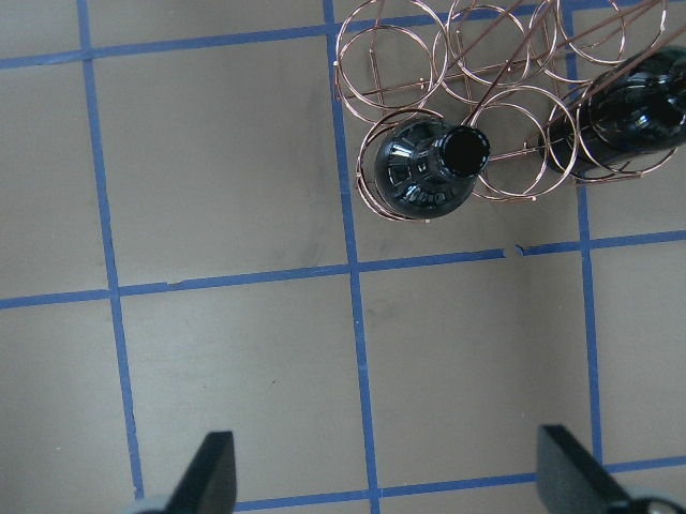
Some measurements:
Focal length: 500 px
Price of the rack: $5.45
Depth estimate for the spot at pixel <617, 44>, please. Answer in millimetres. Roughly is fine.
494 mm.
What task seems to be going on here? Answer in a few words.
Handling bottles in a rack
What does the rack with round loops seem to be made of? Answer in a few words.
Metal wire
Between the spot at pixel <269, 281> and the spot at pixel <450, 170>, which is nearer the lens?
The spot at pixel <450, 170> is the nearer one.
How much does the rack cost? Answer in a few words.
$5.45
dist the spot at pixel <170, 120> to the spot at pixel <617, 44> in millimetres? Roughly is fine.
Straight line: 454 mm.
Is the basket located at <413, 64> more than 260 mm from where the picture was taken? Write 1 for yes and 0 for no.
1
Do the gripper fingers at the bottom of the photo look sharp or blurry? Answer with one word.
Blurry
